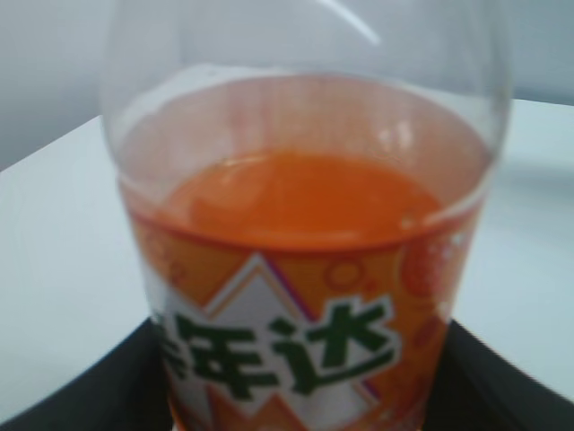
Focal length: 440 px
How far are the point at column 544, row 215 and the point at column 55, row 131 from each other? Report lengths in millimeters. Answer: roughly 482 mm
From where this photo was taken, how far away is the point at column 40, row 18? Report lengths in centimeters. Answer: roughly 44.7 cm
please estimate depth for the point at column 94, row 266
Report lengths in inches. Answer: roughly 10.5 in
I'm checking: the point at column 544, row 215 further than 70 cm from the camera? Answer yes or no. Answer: no
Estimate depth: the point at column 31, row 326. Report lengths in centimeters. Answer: roughly 22.7 cm
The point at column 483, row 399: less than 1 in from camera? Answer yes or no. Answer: no
